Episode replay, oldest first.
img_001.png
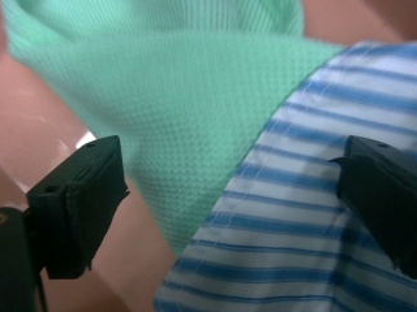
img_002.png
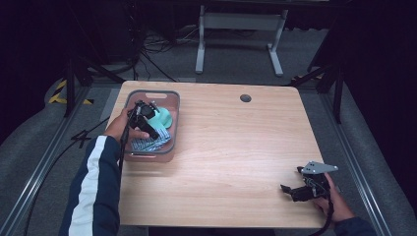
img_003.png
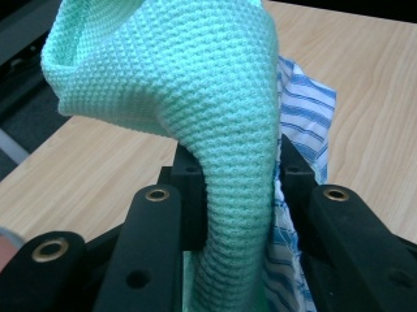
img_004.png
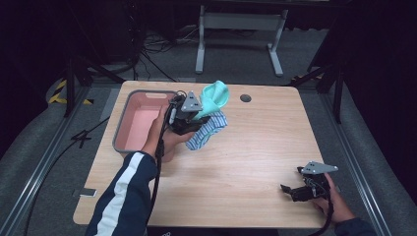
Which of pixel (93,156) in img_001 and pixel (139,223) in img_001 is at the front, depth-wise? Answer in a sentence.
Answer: The nearer one is pixel (93,156) in img_001.
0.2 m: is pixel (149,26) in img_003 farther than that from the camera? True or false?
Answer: False.
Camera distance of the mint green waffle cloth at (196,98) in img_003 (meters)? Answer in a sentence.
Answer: Its depth is about 0.08 m.
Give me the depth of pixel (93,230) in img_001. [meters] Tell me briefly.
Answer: Estimated at 0.08 m.
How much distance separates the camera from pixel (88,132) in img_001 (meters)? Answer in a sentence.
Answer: It's roughly 0.13 m from the lens.
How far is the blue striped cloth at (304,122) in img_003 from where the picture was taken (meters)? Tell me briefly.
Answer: Close to 0.12 m.
